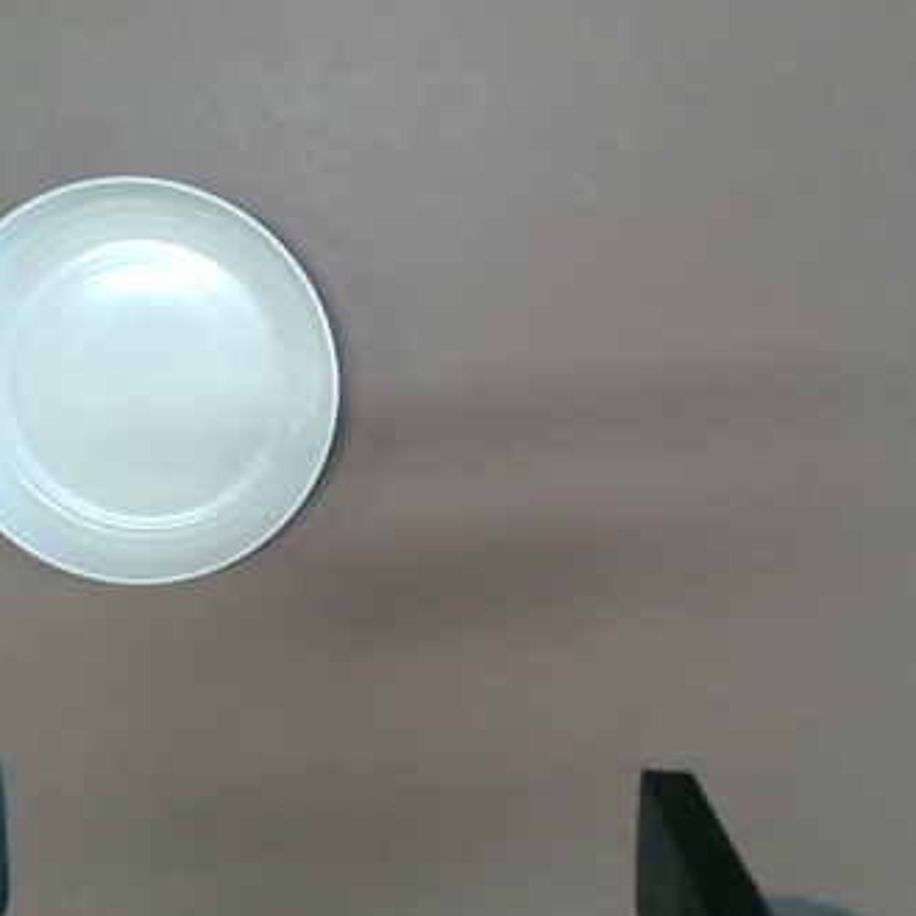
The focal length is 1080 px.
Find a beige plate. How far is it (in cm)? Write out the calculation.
Position in the image: (132, 377)
Edges: (133, 179), (133, 583)
Apparent size = 583 − 179 = 404 px
True size ≈ 19.7 cm
Depth = focal length × true size / apparent size = 1080 × 19.7 / 404 = 52.7 cm
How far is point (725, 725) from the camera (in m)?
0.56
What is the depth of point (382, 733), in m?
0.57
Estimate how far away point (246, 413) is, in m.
0.54
